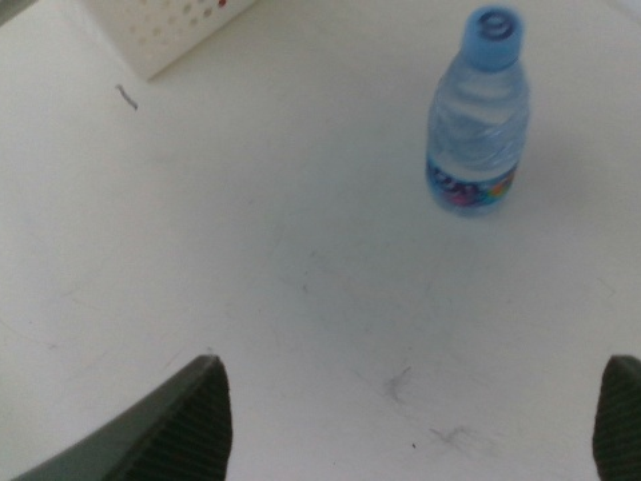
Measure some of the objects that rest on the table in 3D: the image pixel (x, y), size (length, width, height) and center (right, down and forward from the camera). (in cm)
blue plastic water bottle: [480, 108]; [5.7, 3.4, 17.6]; [9.6, -6.2, 36.5] cm

